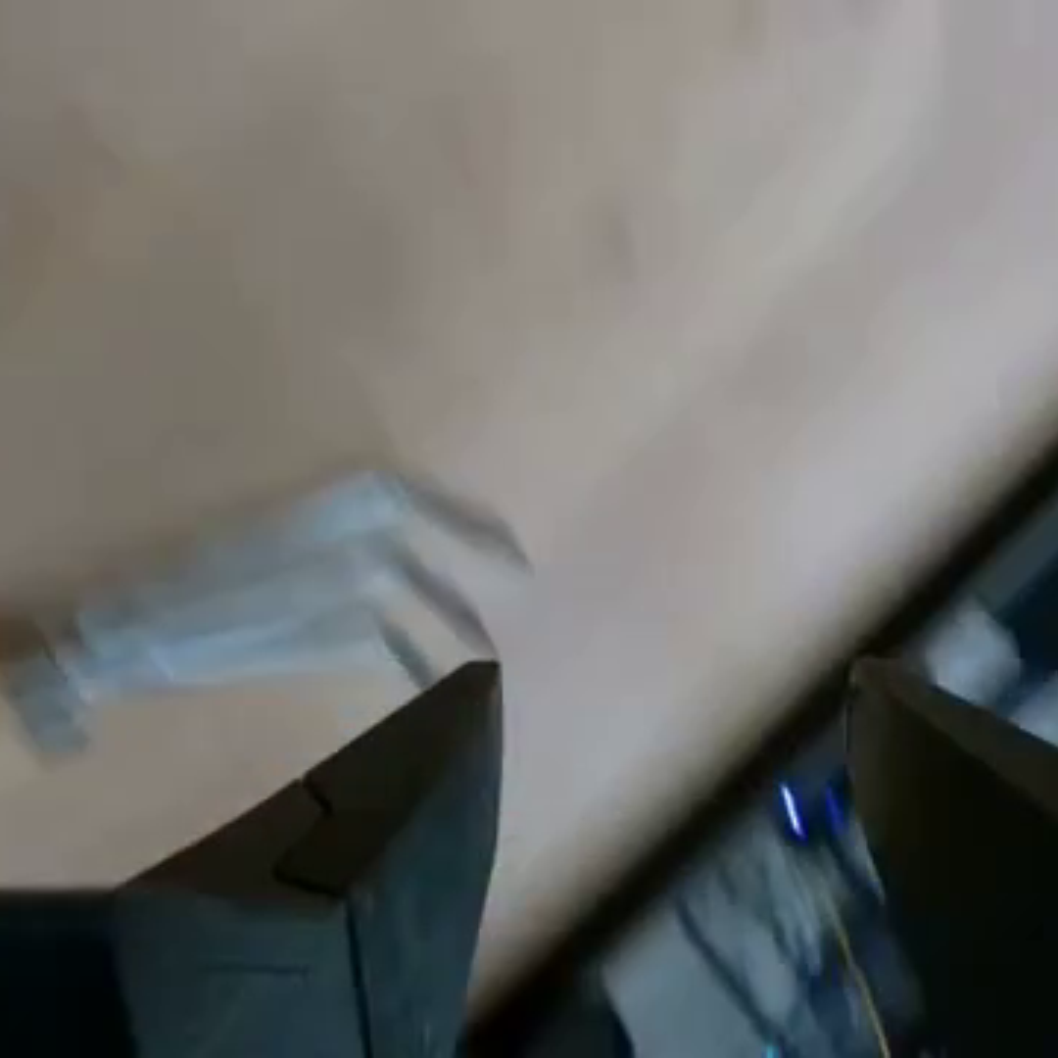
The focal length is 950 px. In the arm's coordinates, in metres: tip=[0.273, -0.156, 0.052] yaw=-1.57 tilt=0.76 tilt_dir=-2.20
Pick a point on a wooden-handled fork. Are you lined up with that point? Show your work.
Wooden-handled fork: at (192, 648)
Spot straight below the gripper: (407, 433)
Offset right in the image ≈ -0.040 m
Offset up in the image ≈ -0.023 m
Image right, in the arm's axes = (cos(yaw), sin(yaw)) = (cos(-1.57), sin(-1.57)) = (0.001, -1.000)
Image up, in the arm's axes = (-sin(yaw), cos(yaw)) = (1.000, 0.001)
Move = offset right × image right + offset up × image up = -0.040 × (0.001, -1.000) + (-0.023) × (1.000, 0.001) = (-0.023, 0.040) m
Target = tip + move = (0.273, -0.156) + (-0.023, 0.040) = (0.250, -0.116) m
Distance to move = √((-0.023)² + 0.040²) = 0.046 m
Lined up (within 0.02 m)? 0.046 ≥ 0.02, so no
